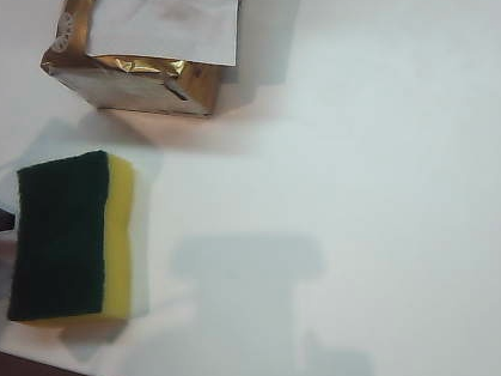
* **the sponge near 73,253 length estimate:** 10.4 cm
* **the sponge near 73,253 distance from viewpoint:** 33.5 cm
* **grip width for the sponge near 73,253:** 7.1 cm
